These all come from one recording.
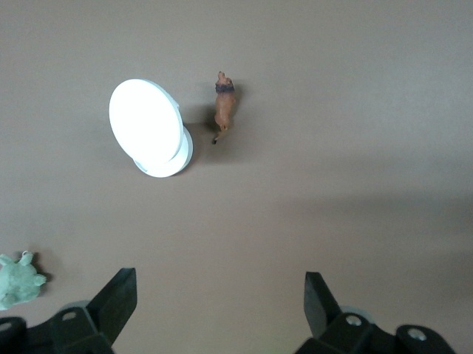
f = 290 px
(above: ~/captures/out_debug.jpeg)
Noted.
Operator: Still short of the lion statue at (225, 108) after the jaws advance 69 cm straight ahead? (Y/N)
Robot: N.
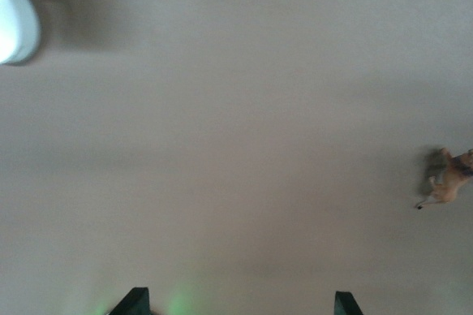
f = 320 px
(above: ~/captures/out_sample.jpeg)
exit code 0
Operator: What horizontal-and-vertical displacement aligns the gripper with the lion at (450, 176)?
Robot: Right by 29.2 cm, up by 5.6 cm.
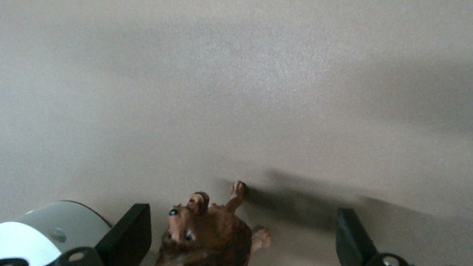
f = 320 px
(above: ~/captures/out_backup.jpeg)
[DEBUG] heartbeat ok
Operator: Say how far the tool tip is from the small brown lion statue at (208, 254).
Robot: 4.9 cm.
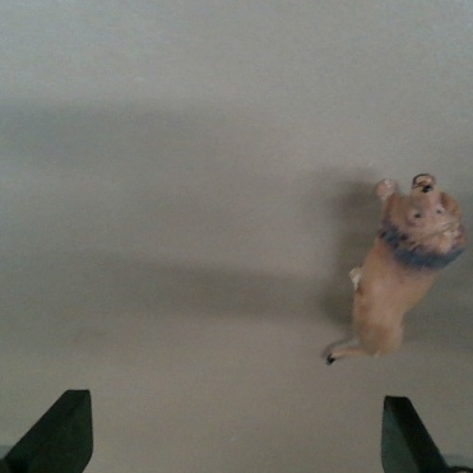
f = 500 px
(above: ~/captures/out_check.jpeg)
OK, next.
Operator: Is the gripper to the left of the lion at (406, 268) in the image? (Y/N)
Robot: Y.
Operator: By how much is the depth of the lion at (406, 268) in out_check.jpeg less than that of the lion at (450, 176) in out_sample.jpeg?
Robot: 27.1 cm.
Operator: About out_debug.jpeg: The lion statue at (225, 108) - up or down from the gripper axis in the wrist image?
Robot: Up.
